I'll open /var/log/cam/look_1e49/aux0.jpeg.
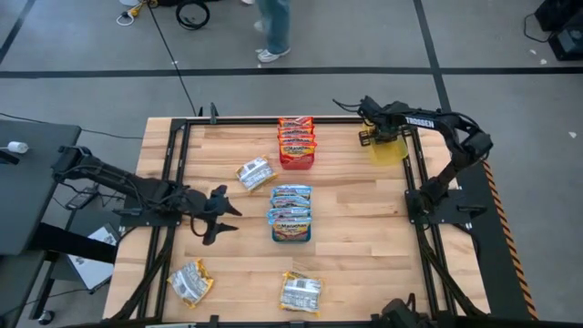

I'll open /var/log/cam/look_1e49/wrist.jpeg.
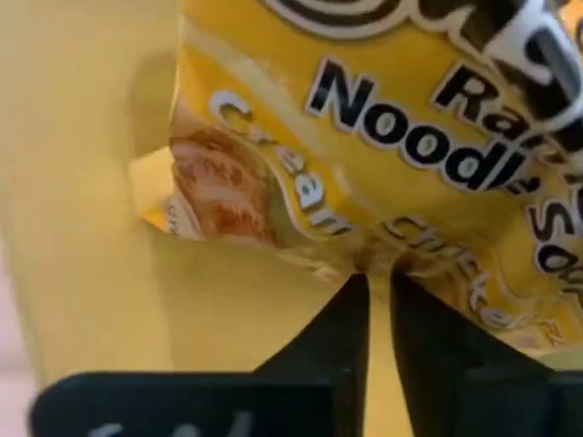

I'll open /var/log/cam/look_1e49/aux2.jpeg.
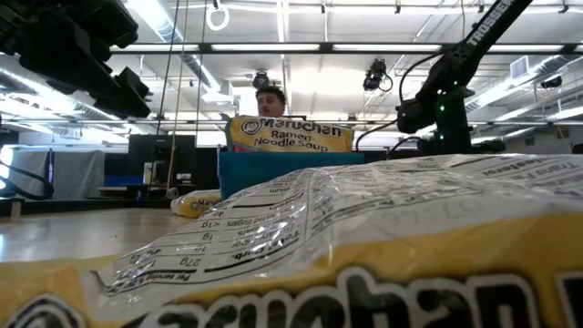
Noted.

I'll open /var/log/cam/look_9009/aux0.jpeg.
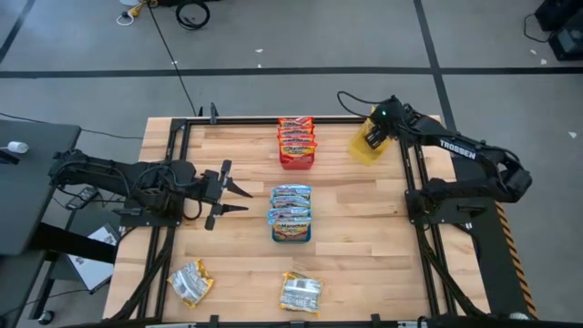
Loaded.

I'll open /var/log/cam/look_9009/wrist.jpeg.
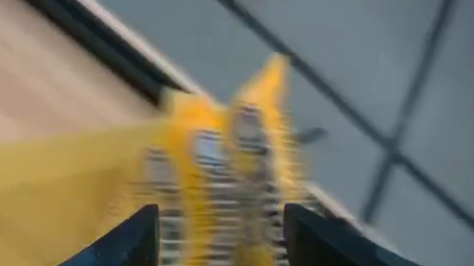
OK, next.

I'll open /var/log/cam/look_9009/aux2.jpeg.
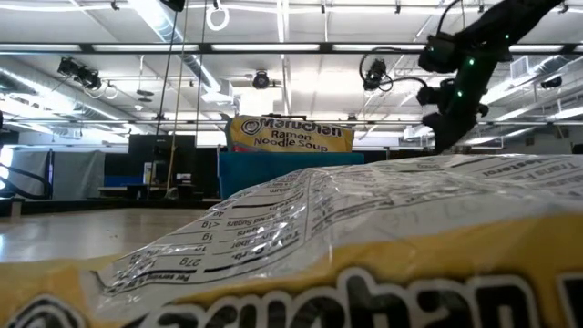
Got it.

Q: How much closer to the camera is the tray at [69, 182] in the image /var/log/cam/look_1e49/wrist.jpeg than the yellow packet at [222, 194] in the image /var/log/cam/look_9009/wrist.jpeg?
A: 1.2 inches
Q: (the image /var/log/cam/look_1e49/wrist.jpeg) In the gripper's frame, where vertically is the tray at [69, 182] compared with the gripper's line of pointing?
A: Up: 0.9 inches
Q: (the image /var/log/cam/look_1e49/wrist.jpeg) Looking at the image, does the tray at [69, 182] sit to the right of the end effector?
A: No
